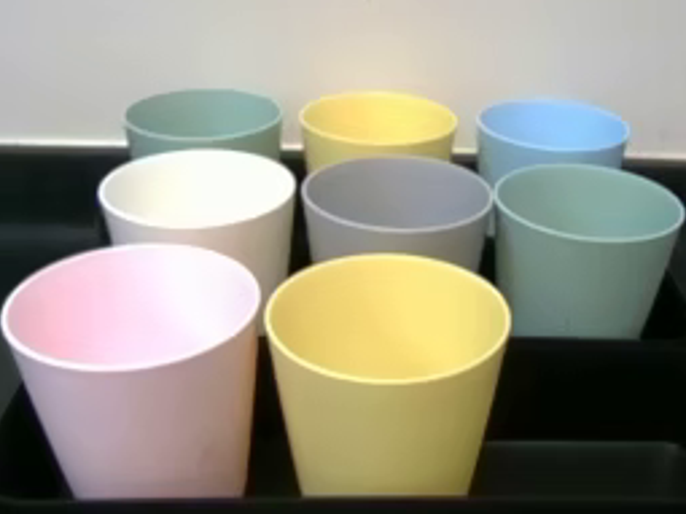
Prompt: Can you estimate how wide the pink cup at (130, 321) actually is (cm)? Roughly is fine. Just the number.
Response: 6

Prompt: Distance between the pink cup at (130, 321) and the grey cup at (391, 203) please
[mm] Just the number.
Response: 121

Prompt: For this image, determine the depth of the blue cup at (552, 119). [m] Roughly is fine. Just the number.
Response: 0.45

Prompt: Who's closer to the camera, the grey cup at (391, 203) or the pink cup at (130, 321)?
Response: pink cup

